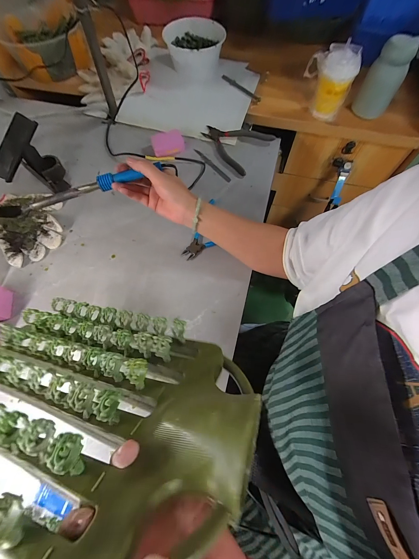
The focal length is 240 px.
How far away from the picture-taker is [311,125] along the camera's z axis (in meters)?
0.64

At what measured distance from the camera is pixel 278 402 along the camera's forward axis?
0.35 meters

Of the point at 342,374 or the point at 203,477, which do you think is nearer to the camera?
the point at 203,477

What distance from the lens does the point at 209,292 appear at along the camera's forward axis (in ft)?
1.49

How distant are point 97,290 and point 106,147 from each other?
0.41 metres

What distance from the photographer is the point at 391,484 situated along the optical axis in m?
0.18

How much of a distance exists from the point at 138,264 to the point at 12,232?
11.38 inches

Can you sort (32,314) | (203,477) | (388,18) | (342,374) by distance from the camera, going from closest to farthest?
(203,477) → (342,374) → (32,314) → (388,18)

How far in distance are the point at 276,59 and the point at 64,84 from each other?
2.112 feet

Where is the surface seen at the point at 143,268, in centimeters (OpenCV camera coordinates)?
(-13.1, -2.2, 47.9)

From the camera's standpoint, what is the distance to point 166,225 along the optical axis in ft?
1.65

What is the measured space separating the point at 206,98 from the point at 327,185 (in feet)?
1.51

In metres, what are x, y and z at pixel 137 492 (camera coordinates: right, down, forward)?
(-0.043, 0.129, 0.146)

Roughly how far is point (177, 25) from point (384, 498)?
1057 mm

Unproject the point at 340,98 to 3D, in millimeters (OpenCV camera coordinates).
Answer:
(308, -424, 566)

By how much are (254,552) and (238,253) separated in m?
0.53

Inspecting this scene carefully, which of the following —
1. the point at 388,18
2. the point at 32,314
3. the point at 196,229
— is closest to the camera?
the point at 32,314

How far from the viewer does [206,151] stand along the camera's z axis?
60.3cm

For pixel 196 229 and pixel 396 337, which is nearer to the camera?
pixel 396 337

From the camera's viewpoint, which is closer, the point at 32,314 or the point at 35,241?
the point at 32,314

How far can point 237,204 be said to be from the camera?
0.54m

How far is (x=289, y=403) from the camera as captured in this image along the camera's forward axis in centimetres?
33.3

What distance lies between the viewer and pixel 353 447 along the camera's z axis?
0.21 meters
